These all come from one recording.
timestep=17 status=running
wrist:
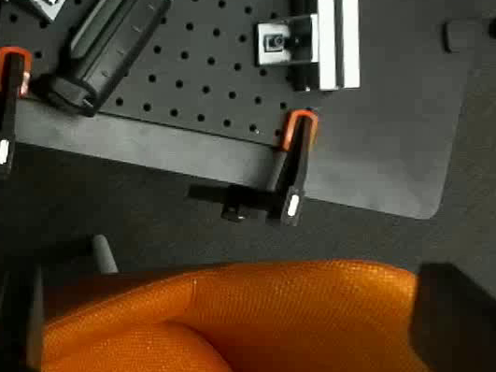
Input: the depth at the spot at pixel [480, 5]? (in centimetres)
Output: 77.5cm.
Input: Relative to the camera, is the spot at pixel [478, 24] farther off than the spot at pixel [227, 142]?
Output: Yep.
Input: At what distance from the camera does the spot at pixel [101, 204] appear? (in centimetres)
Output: 139.8cm.
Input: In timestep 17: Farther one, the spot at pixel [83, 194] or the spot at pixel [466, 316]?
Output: The spot at pixel [83, 194].
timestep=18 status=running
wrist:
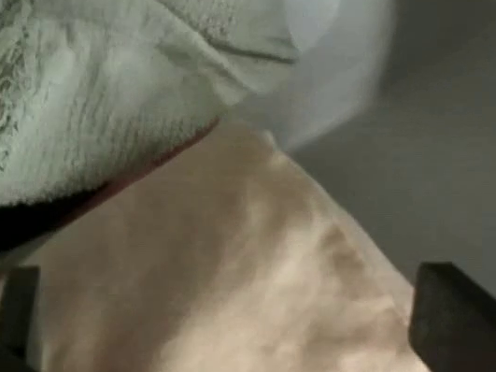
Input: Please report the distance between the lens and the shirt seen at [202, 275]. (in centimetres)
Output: 19.9cm.
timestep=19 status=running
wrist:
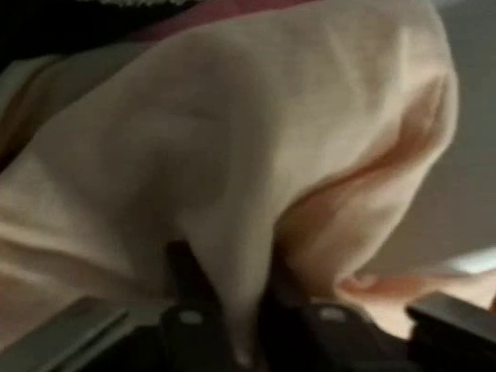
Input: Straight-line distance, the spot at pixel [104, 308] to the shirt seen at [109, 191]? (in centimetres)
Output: 5.6cm.
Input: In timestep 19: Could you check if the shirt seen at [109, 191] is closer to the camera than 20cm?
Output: Yep.
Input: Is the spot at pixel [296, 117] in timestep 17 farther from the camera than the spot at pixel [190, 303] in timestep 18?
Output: Yep.
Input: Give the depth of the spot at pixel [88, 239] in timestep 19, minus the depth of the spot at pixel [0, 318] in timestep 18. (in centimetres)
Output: 5.3cm.
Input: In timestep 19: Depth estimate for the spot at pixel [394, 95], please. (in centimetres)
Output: 16.8cm.
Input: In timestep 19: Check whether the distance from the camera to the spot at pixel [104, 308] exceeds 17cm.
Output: Nope.
